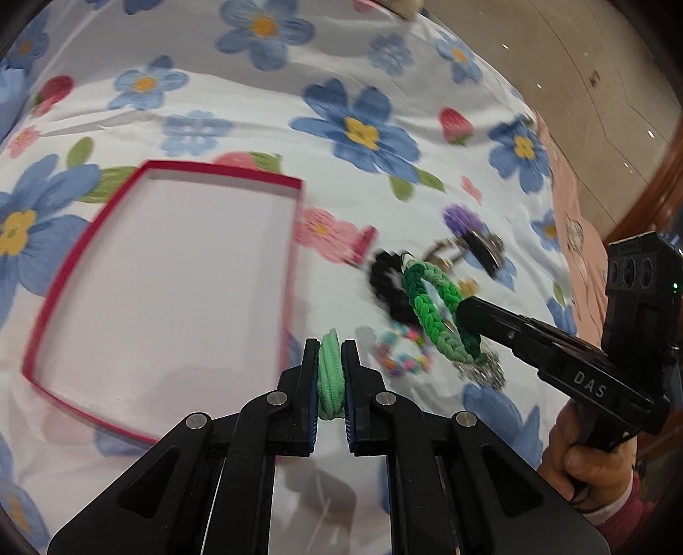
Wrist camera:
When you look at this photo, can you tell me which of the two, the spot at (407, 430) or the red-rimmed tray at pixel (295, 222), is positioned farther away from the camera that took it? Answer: The red-rimmed tray at pixel (295, 222)
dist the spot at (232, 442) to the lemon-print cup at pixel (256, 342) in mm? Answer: I can't spot any lemon-print cup.
